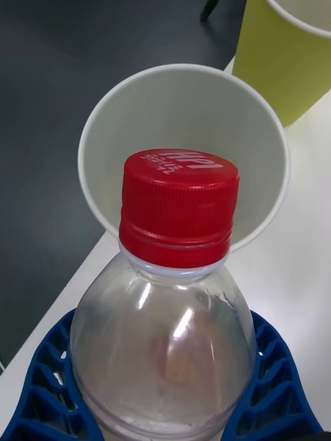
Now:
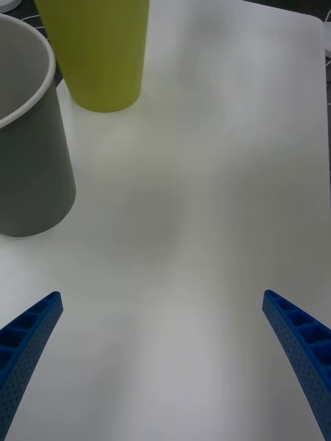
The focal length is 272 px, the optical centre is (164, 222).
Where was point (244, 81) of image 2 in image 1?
out of view
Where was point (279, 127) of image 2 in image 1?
out of view
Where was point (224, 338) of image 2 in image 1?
[318, 402]
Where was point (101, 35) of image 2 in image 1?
[311, 74]
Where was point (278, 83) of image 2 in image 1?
out of view
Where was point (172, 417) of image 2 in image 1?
out of view
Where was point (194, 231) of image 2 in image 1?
[318, 292]
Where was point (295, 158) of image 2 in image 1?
out of view
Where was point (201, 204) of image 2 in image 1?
out of view
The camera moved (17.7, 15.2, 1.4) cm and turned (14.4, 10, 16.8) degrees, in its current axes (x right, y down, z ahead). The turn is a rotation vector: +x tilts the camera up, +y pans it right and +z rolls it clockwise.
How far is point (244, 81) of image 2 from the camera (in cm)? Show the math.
Same point in image 1: out of view, so can't triangulate
Estimated depth ≈ 65.3 cm
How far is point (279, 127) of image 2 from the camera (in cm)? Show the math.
Same point in image 1: out of view, so can't triangulate
Estimated depth ≈ 59.0 cm
